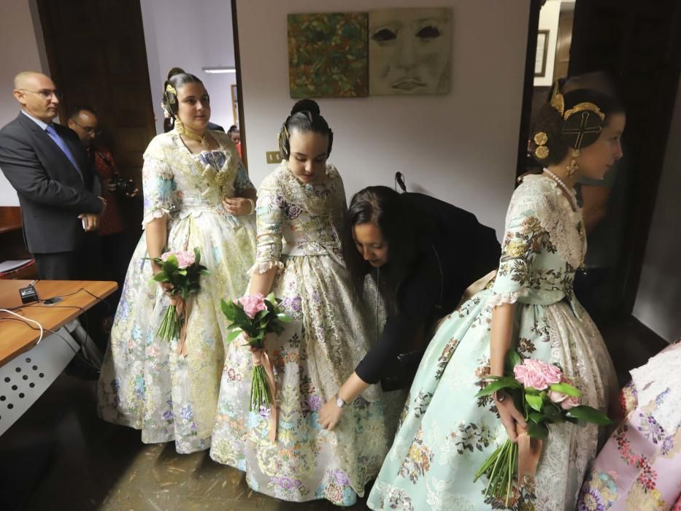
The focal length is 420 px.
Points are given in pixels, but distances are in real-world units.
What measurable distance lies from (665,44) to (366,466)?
103 inches

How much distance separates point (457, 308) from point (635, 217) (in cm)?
193

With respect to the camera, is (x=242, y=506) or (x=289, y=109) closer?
(x=242, y=506)

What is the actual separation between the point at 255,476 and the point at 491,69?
237 centimetres

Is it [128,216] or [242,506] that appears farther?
[128,216]

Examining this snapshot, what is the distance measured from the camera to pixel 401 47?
2.41m

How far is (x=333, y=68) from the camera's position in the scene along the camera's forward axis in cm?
246

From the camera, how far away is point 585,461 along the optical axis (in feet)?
3.56

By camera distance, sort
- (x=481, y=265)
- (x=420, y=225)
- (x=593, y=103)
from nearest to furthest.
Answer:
(x=593, y=103) < (x=420, y=225) < (x=481, y=265)

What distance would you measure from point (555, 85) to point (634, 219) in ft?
6.34

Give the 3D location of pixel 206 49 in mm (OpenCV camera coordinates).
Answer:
(-1822, -2814, 5765)

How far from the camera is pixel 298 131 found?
1.26 metres

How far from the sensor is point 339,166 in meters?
2.65

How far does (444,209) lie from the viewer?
1.40 m

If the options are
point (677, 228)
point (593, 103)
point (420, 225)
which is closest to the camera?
point (593, 103)

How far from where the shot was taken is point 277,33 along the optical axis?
246 cm

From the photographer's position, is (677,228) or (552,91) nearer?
(552,91)

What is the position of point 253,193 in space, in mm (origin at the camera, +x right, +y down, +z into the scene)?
(-386, -278, 1878)

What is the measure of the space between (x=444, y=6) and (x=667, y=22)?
117 centimetres

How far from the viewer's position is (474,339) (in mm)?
1156

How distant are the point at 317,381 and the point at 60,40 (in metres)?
3.14

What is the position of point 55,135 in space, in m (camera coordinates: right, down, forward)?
(-1.49, -0.63, 2.21)

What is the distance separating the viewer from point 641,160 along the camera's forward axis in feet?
8.10
